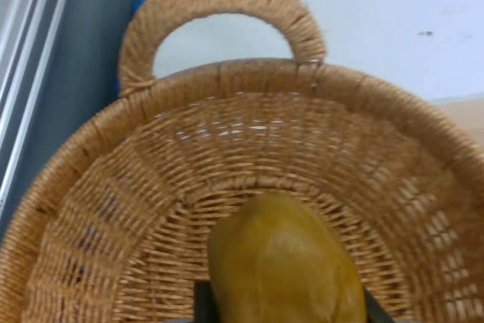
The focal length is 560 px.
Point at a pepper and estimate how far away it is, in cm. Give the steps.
Pixel: (287, 293)
Edges: (218, 307), (363, 289)
Size in the image = √((363 - 218)² + (307 - 289)²) = 146 px
Physical size ≈ 4.0 cm
Depth = focal length × physical size / size in the image = 560 × 4.0 / 146 = 15.3 cm
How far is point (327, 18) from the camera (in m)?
0.40
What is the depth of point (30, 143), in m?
0.49
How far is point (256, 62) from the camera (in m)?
0.31
